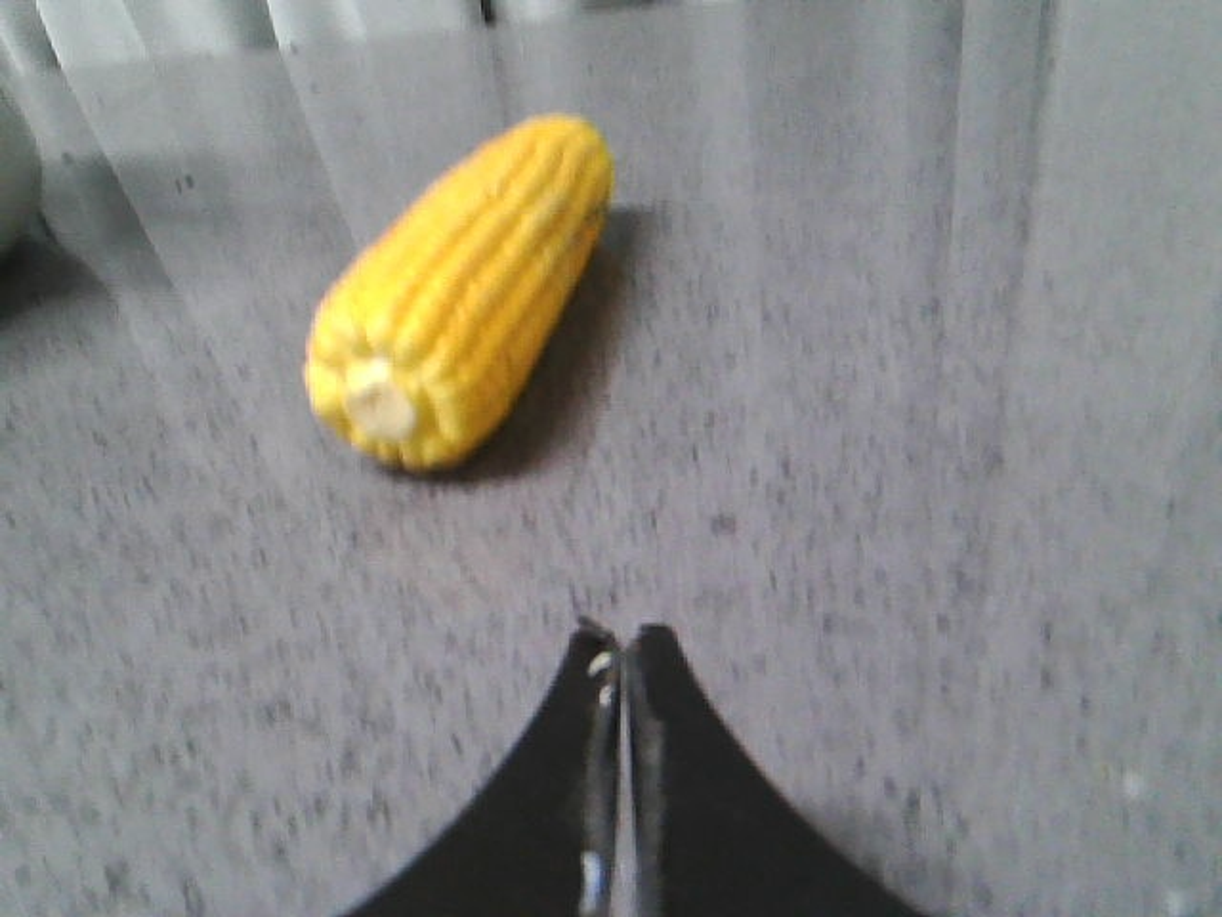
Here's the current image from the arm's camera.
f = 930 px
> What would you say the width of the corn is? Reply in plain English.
Somewhere near 1.9 inches.
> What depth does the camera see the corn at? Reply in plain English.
Somewhere near 8.2 inches.
